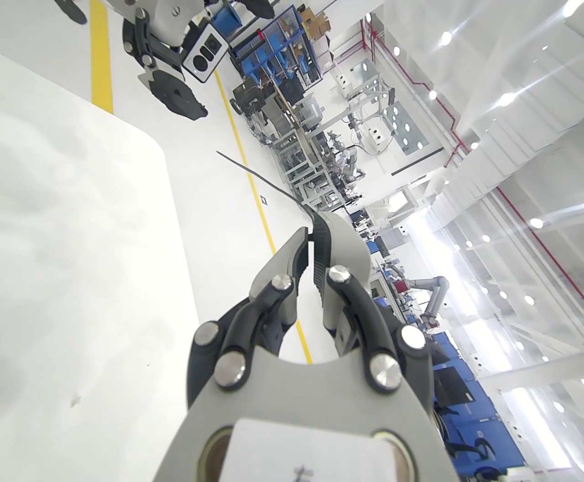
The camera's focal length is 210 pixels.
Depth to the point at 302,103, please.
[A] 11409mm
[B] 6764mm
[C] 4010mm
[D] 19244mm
[C] 4010mm

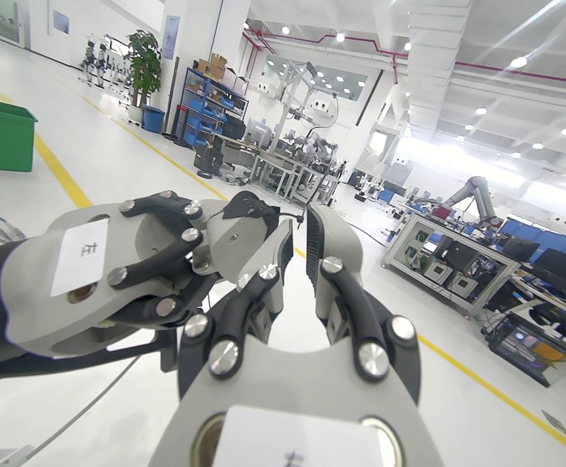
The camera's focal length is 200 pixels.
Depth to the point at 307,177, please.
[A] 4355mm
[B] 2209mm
[A] 4355mm

